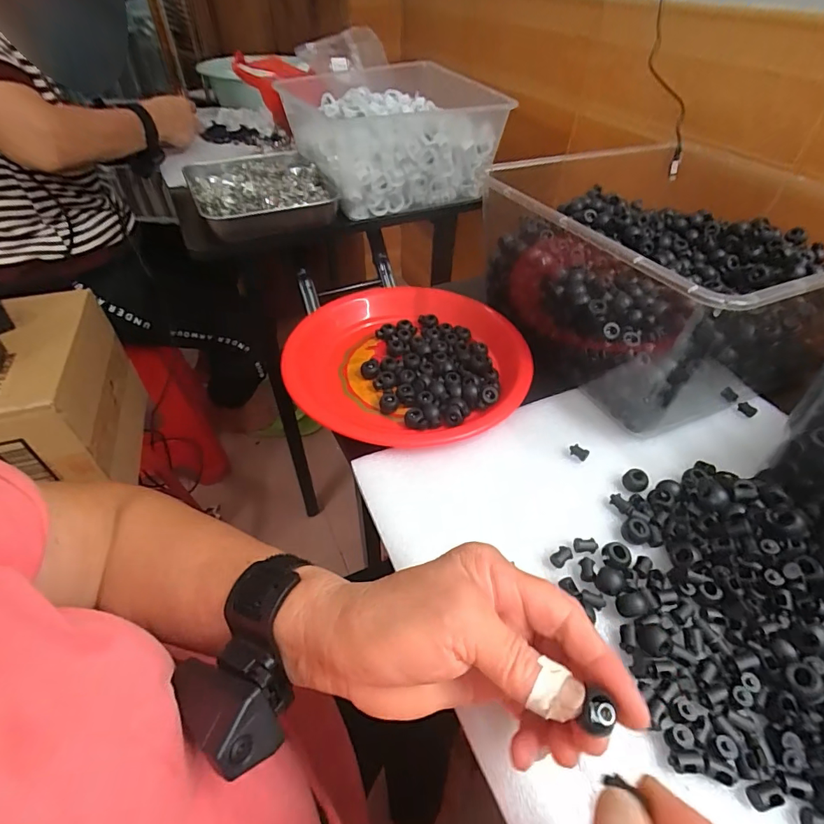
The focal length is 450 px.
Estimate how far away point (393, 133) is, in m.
0.69
